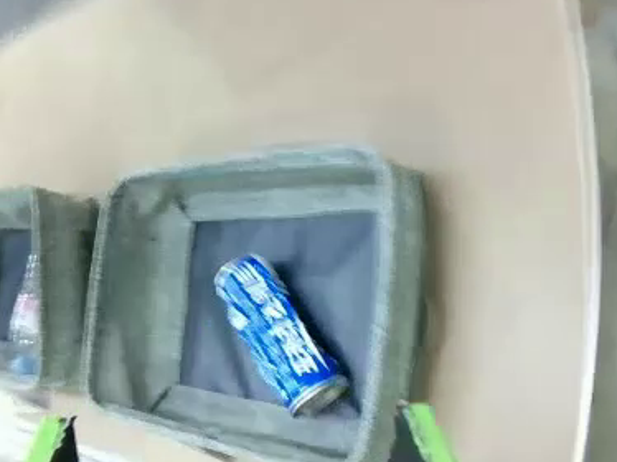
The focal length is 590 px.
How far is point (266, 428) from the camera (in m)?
0.484
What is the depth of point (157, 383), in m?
0.567
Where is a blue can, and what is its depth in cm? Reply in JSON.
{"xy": [307, 380], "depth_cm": 42.3}
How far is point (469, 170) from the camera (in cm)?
42.1
